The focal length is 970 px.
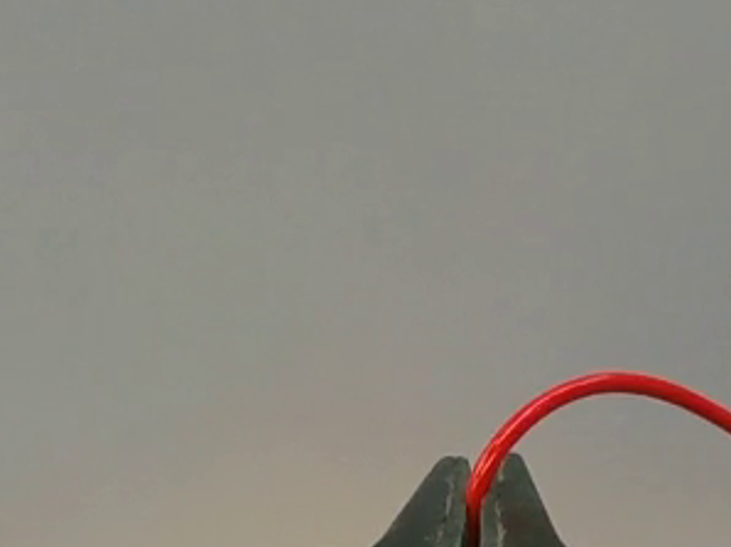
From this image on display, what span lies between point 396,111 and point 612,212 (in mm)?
141

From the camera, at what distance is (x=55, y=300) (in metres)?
0.660

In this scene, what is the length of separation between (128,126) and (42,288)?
134mm

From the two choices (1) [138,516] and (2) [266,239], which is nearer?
(2) [266,239]

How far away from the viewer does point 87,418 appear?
2.318 ft

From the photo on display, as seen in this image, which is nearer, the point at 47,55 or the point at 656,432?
the point at 47,55

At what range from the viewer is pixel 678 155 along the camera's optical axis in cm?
55.4

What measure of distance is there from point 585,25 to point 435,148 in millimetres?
110

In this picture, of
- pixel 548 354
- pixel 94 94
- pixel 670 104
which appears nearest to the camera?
pixel 670 104

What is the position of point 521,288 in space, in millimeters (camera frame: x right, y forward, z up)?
(99, 611, -9)

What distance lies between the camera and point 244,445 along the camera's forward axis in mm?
701

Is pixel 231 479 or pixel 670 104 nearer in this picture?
pixel 670 104

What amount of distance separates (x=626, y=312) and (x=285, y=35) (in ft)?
0.871

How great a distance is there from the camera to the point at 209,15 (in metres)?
0.554

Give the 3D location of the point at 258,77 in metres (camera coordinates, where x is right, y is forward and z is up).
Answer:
(-0.058, 0.568, 0.109)

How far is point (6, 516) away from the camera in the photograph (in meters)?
0.762

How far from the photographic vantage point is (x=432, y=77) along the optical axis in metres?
0.554

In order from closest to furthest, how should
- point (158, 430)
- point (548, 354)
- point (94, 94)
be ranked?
point (94, 94) < point (548, 354) < point (158, 430)

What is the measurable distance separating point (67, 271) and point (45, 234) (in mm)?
27

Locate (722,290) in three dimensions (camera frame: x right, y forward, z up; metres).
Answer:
(0.226, 0.593, -0.010)

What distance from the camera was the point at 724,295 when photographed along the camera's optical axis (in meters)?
0.593

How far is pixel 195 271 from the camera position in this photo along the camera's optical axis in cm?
63.6

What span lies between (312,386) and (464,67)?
0.798 ft
